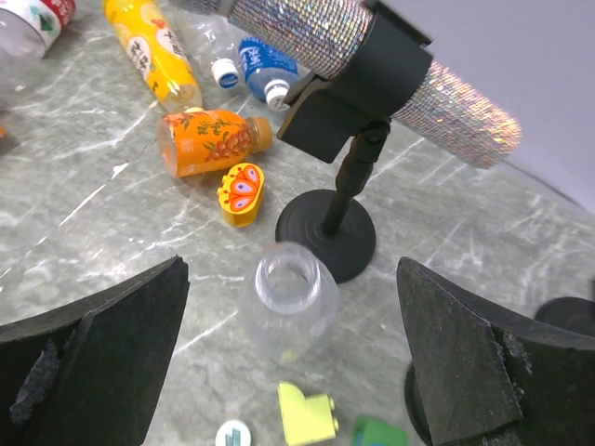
Estimate how far the cap seen at column 224, row 70 lies from the stubby orange bottle seen at column 201, row 141 in the physical scene. (Unit: cm) Answer in a sentence.

That's roughly 13 centimeters.

How wide is the cap seen at column 224, row 70, so I know how far to open the claw? (Unit: cm) Answer in a sentence.

I'd say 3 centimeters.

The stubby orange bottle seen at column 201, row 141 width? (Unit: cm) Tell me briefly.

Close to 6 centimeters.

Which is nearer in depth, the stubby orange bottle seen at column 201, row 141 or the plastic bottle seen at column 209, row 37? Answer in a sentence.

It's the stubby orange bottle.

